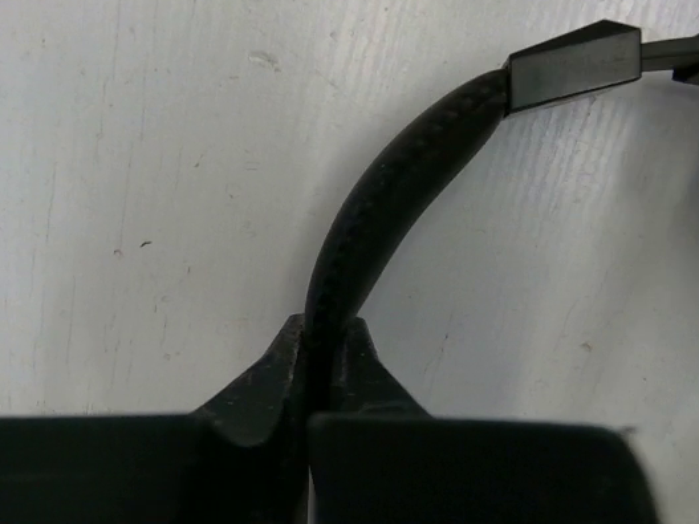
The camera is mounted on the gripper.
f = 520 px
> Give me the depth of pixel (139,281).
Approximately 15.4 centimetres.
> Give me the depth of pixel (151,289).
Approximately 15.4 centimetres.
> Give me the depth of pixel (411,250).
Approximately 14.5 centimetres.
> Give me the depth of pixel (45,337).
Approximately 16.1 centimetres.
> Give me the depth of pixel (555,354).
Approximately 14.9 centimetres.
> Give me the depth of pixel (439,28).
Approximately 13.1 centimetres.
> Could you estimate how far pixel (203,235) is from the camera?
Approximately 14.9 centimetres.
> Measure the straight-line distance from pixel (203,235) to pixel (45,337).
Approximately 6.3 centimetres.
